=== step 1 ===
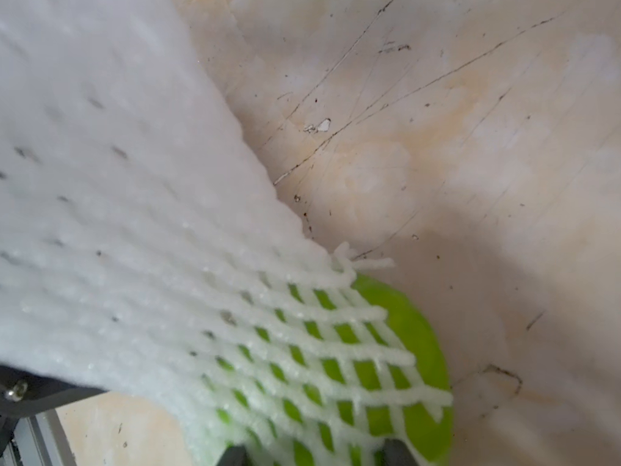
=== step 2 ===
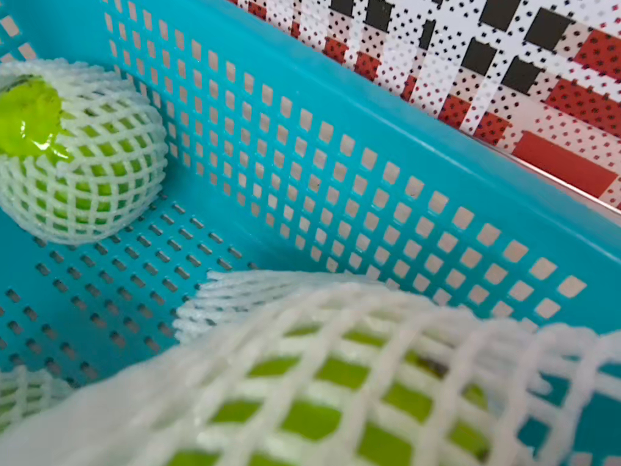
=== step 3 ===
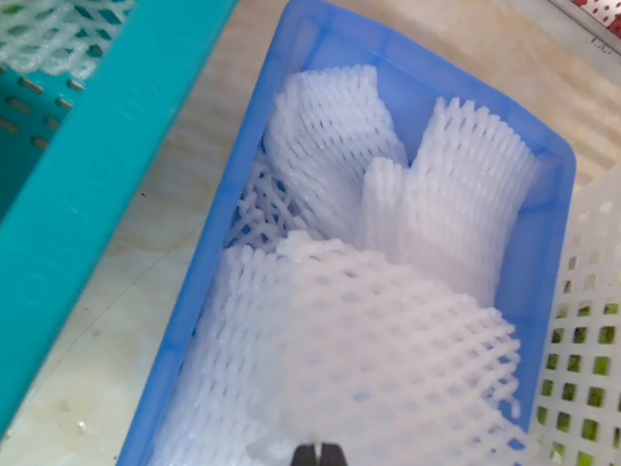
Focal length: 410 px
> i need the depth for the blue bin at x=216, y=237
5.0 inches
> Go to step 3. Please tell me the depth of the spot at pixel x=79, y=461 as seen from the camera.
6.2 inches
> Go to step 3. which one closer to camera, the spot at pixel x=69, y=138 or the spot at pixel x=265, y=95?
The spot at pixel x=69, y=138
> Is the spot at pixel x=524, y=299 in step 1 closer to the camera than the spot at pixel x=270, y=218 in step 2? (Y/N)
Y
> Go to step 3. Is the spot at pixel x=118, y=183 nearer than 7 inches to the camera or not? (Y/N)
Y
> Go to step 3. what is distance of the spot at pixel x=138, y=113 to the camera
3.2 inches
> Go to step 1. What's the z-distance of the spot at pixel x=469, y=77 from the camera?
6.4 inches
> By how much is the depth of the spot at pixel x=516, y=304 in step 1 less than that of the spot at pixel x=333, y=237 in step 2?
2.8 inches
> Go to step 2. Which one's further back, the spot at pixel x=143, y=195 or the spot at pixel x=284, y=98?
The spot at pixel x=143, y=195
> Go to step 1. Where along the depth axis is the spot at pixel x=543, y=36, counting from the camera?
5.9 inches
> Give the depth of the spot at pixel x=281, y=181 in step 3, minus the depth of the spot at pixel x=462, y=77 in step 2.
-5.5 inches
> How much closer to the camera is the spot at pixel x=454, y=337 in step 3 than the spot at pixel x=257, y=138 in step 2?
2.7 inches
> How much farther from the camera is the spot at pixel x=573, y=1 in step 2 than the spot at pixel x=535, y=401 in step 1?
4.3 inches
